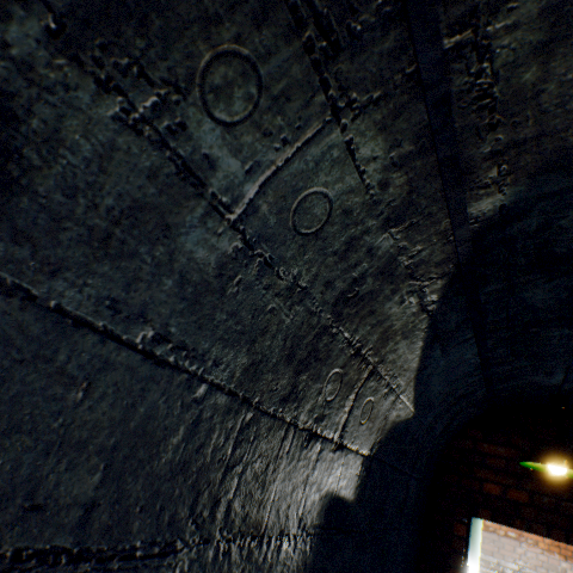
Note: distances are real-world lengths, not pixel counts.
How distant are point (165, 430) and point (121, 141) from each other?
54 centimetres

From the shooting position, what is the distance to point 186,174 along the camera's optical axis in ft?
2.31

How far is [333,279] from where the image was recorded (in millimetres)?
1122

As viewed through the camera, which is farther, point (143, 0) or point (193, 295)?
point (193, 295)

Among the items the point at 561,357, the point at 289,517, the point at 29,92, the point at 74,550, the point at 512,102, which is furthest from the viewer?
the point at 561,357

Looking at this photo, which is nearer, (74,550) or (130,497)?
(74,550)

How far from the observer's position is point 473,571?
9.95ft

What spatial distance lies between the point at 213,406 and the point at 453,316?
120cm

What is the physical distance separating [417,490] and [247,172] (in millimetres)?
2703

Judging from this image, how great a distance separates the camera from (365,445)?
1687mm

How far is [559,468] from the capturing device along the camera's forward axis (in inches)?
93.0

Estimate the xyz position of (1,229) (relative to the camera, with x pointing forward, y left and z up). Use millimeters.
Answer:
(521, 372, 71)

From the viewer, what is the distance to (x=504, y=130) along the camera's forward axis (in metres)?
0.96

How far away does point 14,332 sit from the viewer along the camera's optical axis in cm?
54

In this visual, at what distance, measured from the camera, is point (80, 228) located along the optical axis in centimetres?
60

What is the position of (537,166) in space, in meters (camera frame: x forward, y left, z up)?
(1.05, -0.69, 0.32)

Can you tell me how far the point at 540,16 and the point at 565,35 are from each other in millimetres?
74

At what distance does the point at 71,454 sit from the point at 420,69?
961 millimetres

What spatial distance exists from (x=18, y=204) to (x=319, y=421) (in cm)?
107

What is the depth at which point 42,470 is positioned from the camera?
0.58 m

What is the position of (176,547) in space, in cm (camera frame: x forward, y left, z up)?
(79, 24, -57)

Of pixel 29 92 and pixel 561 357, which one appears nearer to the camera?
pixel 29 92

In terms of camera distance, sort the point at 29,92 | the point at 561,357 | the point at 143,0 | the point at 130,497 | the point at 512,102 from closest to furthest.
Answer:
the point at 29,92 < the point at 143,0 < the point at 130,497 < the point at 512,102 < the point at 561,357
